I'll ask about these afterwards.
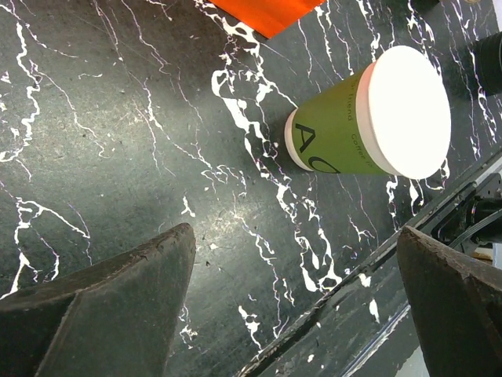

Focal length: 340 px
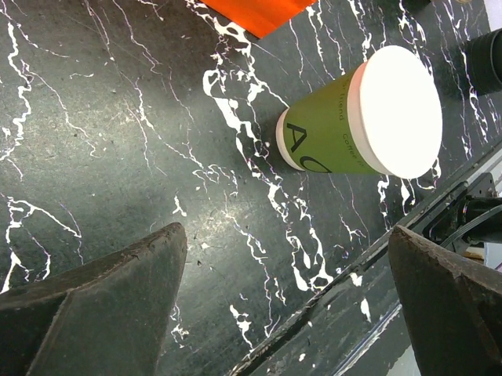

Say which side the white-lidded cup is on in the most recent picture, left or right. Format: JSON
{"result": "right"}
